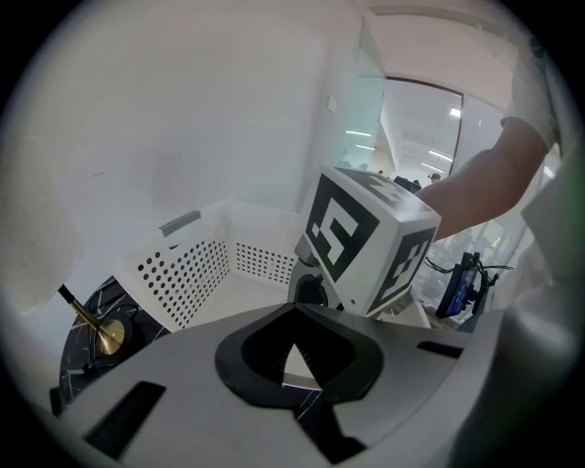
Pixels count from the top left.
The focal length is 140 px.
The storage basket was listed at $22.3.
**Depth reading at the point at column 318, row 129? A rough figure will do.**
690 mm

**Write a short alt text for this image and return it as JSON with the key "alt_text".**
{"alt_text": "Fisheye view of a white perforated basket beside a white cube with black-and-white square markers, with a person's arm at the right."}

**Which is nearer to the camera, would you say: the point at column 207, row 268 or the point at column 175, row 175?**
the point at column 207, row 268

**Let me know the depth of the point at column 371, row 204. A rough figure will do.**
56 mm

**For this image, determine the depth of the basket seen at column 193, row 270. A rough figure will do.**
223 mm

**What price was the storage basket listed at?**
The storage basket was listed at $22.3.

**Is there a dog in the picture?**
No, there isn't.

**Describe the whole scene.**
A wide-angle camera looks over a grey gripper towards a white plastic basket with round holes, set near a plain white wall. A white cube with black-and-white marker patterns is in front, and a person's bare arm reaches in from the right. A glass partition and ceiling lights can be seen in the background, and a gold-coloured metal object sits on a dark surface at the left.

